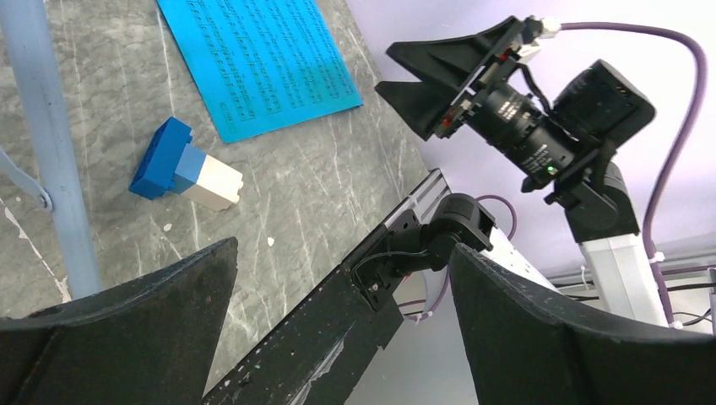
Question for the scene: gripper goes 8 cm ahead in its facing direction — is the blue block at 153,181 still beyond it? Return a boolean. true
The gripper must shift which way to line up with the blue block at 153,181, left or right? Easy: left.
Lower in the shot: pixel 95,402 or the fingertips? Pixel 95,402 is lower in the shot.
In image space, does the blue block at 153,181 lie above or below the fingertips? In the picture, the blue block at 153,181 is above the fingertips.
